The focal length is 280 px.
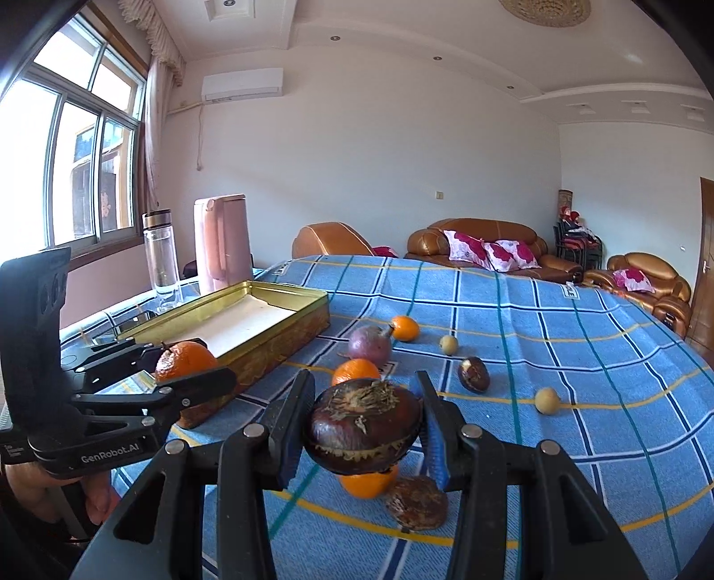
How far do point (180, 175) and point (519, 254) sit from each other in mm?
3546

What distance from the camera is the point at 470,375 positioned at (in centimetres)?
25.3

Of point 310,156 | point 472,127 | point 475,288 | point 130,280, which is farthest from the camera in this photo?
point 472,127

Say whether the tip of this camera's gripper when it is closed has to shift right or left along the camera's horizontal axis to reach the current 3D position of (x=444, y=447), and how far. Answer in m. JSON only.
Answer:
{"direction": "right", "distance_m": 0.022}

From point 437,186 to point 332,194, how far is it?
3.893ft

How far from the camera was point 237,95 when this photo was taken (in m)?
1.794

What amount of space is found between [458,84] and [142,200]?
3617mm

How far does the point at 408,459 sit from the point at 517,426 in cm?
10.9

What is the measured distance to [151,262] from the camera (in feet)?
1.363

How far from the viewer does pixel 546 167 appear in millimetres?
3079

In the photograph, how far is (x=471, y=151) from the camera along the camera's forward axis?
272.8cm

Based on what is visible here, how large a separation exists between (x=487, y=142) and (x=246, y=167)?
2.856m

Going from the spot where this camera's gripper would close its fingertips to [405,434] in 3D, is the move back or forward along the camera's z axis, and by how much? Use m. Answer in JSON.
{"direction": "back", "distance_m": 0.049}

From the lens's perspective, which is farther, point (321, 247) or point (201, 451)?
point (321, 247)

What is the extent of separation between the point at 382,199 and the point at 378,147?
0.567m

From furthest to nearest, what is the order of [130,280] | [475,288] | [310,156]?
[310,156], [130,280], [475,288]

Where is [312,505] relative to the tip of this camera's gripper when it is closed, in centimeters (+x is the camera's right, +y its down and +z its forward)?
(-3.3, 9.7, 1.8)

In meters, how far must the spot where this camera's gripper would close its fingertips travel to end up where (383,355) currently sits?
0.168

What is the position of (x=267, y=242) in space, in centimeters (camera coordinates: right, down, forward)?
(-89.7, -61.8, 248.4)

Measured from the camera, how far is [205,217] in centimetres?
43.8

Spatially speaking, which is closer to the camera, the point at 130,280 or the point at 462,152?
the point at 130,280

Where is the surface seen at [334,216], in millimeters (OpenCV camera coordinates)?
(-253, -889, 2584)

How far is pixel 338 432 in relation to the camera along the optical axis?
7.8cm

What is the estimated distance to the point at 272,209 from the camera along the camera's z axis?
7.844 feet

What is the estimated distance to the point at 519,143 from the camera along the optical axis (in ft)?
9.342

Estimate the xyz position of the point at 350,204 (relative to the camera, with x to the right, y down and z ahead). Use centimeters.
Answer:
(-10.1, -102.1, 258.5)

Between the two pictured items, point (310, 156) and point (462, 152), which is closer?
point (310, 156)
